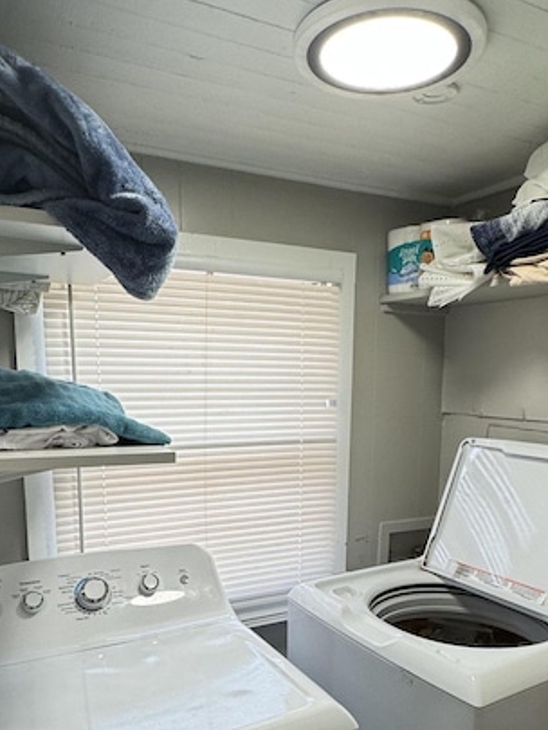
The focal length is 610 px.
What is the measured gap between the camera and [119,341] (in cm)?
209

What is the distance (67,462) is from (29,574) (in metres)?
0.55

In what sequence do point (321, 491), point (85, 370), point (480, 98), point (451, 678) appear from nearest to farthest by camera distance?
point (451, 678), point (480, 98), point (85, 370), point (321, 491)

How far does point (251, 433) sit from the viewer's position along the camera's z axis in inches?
91.2

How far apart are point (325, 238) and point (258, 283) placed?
32cm

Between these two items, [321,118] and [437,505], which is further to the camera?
[437,505]

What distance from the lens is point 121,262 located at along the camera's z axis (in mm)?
1050

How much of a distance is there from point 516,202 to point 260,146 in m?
0.80

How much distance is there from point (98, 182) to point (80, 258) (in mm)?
356

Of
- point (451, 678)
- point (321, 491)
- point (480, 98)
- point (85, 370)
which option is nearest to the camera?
point (451, 678)

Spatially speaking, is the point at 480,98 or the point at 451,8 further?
the point at 480,98

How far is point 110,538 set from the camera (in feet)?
6.70

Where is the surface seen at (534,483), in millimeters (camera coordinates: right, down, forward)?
(888, 421, 2020)

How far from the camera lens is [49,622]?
1.37 metres

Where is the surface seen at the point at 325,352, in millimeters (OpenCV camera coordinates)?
(205, -21, 2459)

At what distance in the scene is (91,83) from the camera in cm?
169

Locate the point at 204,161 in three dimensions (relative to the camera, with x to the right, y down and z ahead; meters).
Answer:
(-0.23, -0.64, 2.18)

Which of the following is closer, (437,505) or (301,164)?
(301,164)

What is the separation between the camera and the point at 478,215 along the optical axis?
2557mm

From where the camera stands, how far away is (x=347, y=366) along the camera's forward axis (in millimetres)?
2442

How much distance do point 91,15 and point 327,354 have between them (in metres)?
1.39

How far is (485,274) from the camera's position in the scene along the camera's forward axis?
197 cm

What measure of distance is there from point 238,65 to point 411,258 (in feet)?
3.40
